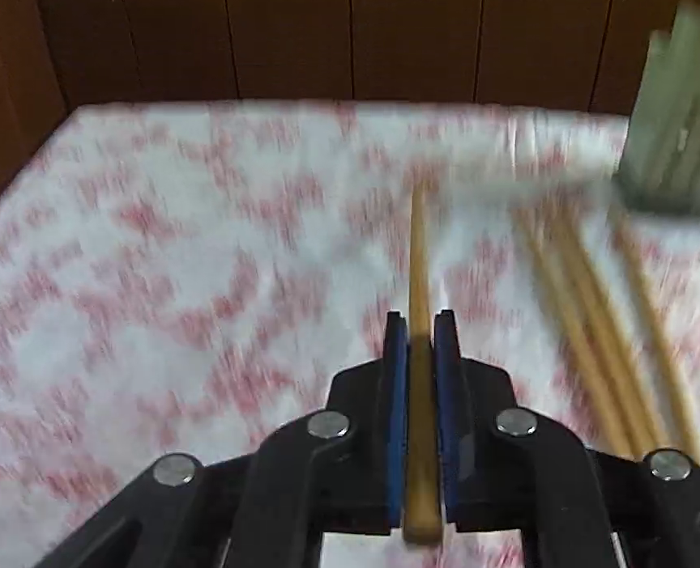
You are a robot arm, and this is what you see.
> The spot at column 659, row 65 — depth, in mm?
230 mm.
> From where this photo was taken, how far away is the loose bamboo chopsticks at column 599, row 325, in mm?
231 mm.
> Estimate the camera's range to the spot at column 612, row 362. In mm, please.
216 mm.
